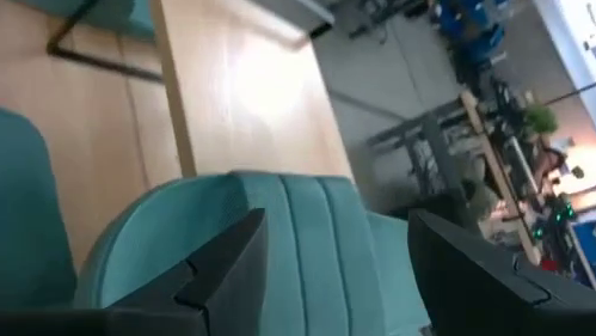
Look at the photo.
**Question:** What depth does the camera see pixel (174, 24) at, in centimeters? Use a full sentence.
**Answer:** The camera sees pixel (174, 24) at a depth of 25.5 cm.

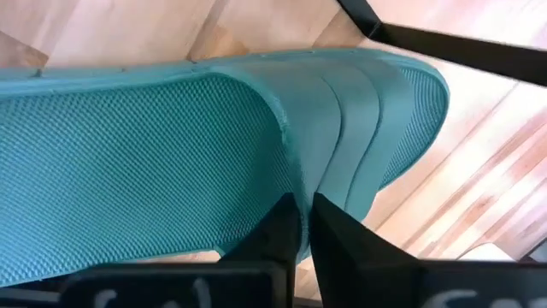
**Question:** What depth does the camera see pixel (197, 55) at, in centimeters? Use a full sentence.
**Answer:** The camera sees pixel (197, 55) at a depth of 13.7 cm.

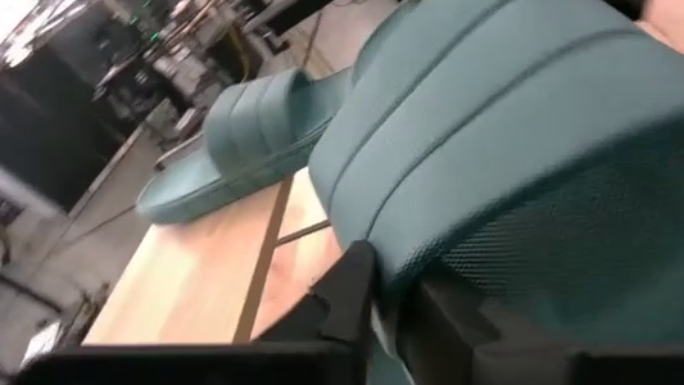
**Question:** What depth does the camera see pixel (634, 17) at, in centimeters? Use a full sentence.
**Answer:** The camera sees pixel (634, 17) at a depth of 21.8 cm.

